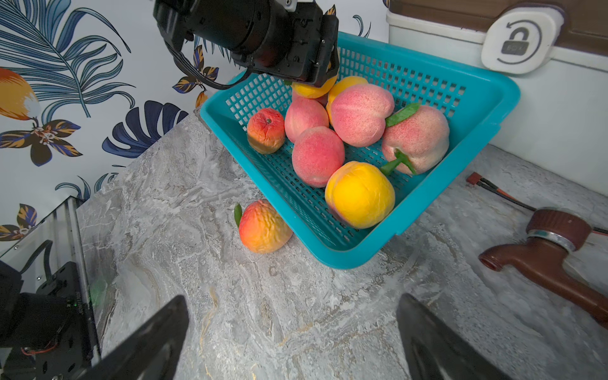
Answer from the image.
The brown tap near [542, 253] appears at a camera distance of 203 millimetres.
Seen from the hand camera, aiming at the basket near [493, 85] calls for a shift up.
Compared with the jaws, the brown tap near [542, 253] is off to the right.
The remaining forward travel before the fingers are even with the basket near [493, 85] is 180 millimetres.
